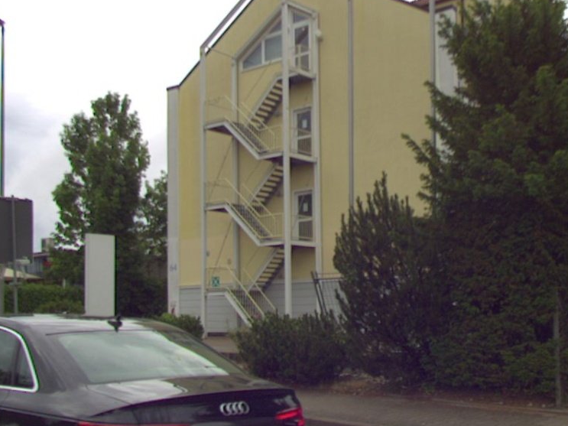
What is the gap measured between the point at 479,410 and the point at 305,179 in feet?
65.2

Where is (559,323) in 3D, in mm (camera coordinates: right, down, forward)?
(3686, 1438, 10045)

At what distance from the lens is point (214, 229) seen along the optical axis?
3258cm

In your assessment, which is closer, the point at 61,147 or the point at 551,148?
the point at 551,148

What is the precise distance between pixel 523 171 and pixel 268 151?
64.7 feet

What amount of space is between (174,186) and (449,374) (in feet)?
81.8

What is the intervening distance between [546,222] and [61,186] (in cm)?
3288

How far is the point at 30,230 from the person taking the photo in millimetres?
19334

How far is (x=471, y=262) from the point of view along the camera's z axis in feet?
35.3

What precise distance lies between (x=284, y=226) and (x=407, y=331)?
1646 cm

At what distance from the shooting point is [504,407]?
10263mm

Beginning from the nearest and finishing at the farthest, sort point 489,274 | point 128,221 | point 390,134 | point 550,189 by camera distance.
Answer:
1. point 550,189
2. point 489,274
3. point 390,134
4. point 128,221

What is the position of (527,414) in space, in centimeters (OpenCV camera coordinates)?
(323, 260, 987)

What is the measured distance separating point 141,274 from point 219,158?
13.2 meters

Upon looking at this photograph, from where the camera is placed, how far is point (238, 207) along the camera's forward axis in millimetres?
31817

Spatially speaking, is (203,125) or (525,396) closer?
(525,396)

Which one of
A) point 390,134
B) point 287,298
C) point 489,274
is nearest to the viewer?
point 489,274

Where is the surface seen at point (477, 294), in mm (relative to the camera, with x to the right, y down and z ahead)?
(2747, 1118, 10740)

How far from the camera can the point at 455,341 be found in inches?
435

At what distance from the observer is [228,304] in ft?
104

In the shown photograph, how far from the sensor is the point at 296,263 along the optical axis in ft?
97.0

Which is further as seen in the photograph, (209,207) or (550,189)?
(209,207)

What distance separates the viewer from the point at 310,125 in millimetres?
32038
